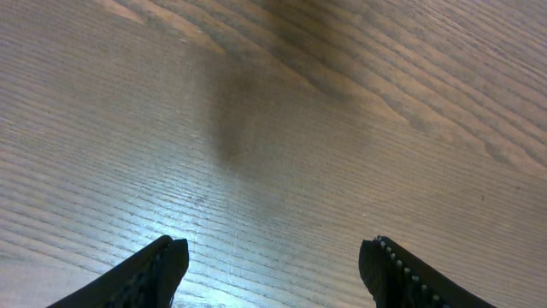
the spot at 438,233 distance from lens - 24.6 centimetres
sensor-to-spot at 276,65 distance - 21.2 centimetres
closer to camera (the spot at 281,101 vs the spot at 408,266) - The spot at 408,266
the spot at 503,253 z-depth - 26.0 centimetres
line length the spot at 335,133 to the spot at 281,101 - 5.0 centimetres
